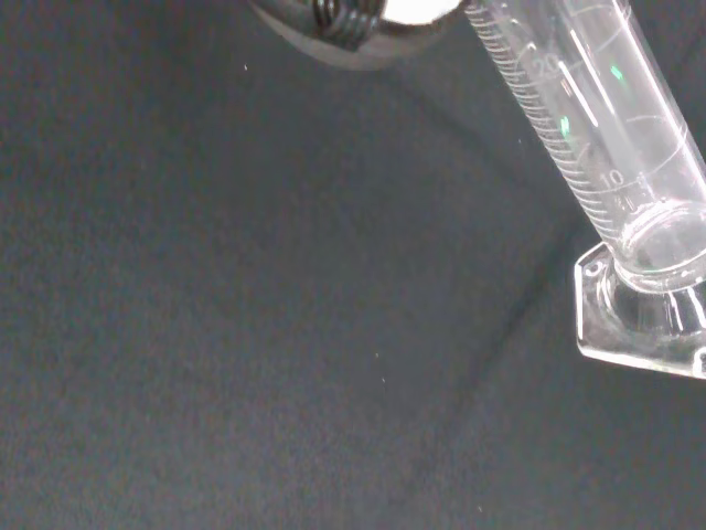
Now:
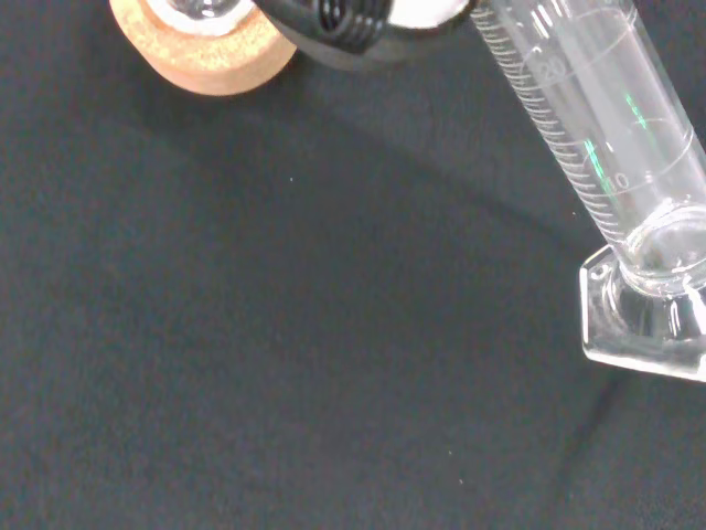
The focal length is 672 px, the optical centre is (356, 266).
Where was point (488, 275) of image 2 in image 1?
[434, 192]
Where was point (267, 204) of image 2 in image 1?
[218, 92]
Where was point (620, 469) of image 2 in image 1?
[522, 375]
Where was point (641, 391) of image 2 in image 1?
[551, 309]
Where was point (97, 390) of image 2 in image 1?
[18, 275]
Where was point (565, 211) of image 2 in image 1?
[513, 136]
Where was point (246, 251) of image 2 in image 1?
[191, 141]
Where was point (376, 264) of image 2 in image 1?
[328, 170]
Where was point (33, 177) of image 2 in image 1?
out of view
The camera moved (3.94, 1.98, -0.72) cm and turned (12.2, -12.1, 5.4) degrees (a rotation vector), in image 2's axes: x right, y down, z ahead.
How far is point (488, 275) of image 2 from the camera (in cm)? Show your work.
Same point in image 1: (434, 192)
Lens distortion: small
Without the rotation = (434, 192) rotated by (-12.2, 12.1, -5.4) degrees = (583, 322)
Disparity in x = 583 - 488 = 95 px
Pixels from centre = 583 - 356 = 227 px
Depth = (focal length · move right - pixels from centre · move ahead) / disparity = (672 · 3.94 - 227 · (-0.72)) / 95 = (2647.68 - (-163.44)) / 95 = 2811.12 / 95 = 29.6 cm
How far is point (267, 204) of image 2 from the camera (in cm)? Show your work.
Same point in image 1: (218, 92)
Lens distortion: small
Without the rotation = (218, 92) rotated by (-12.2, 12.1, -5.4) degrees = (356, 248)
Disparity in x = 356 - 267 = 89 px
Pixels from centre = 356 - 356 = 0 px
Depth = (focal length · move right - pixels from centre · move ahead) / disparity = (672 · 3.94 - 0 · (-0.72)) / 89 = (2647.68 - 0) / 89 = 2647.68 / 89 = 29.7 cm
